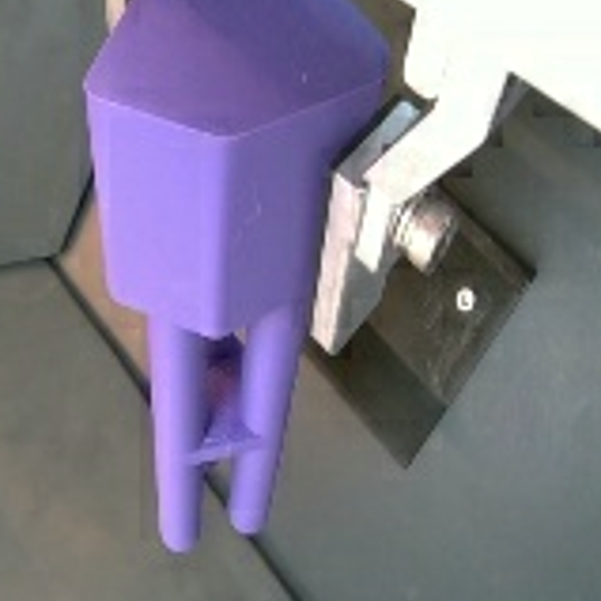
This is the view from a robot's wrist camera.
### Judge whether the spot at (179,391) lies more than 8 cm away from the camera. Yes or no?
yes

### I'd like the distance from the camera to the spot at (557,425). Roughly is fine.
35 cm or so.

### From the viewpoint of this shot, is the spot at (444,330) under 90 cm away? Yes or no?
yes

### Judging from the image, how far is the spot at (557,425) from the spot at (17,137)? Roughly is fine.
Around 40 cm, point to point.

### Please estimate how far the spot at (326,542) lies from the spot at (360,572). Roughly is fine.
Roughly 3 cm in a straight line.

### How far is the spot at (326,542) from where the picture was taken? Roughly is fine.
I'd say 41 cm.

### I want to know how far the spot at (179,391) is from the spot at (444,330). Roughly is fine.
About 24 cm.

